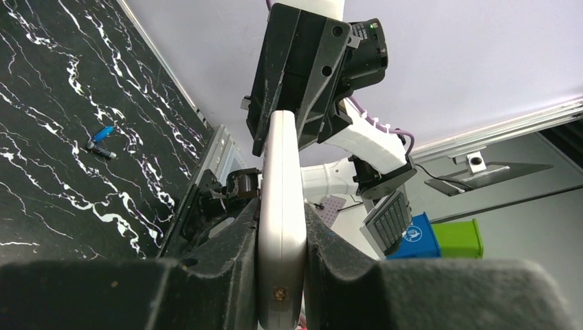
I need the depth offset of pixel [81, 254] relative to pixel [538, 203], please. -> My estimate is -2376 millimetres.
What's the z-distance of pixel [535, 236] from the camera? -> Estimated at 2581 millimetres.
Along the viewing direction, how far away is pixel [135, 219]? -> Roughly 472 millimetres.
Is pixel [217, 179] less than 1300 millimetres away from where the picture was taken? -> yes
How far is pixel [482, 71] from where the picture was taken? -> 714 millimetres or so.
